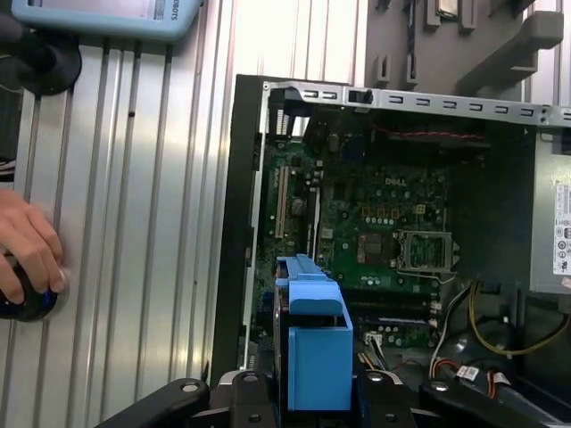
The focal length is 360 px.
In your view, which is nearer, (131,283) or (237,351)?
(237,351)

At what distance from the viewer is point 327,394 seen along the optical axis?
111 millimetres

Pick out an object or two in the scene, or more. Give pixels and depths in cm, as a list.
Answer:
- disk (318,349): 11.2 cm
- motherboard (375,215): 43.5 cm

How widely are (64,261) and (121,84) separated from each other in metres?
0.237

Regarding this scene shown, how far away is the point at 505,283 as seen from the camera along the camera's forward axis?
0.327 metres

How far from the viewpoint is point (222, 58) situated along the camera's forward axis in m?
0.460

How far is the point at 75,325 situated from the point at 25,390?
9.5 cm

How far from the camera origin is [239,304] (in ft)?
0.878

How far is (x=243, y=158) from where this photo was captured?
0.899 feet

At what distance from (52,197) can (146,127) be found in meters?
0.148

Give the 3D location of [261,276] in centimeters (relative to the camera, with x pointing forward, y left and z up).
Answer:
(42.7, 2.6, -7.1)

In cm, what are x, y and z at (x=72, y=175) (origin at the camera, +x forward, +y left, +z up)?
(44.4, 26.6, 5.4)

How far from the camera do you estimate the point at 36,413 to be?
0.425 meters

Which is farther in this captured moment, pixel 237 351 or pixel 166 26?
pixel 166 26

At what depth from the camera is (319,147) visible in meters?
0.424

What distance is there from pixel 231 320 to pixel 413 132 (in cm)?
21.0

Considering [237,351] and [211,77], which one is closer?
[237,351]

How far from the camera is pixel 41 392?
1.398 feet
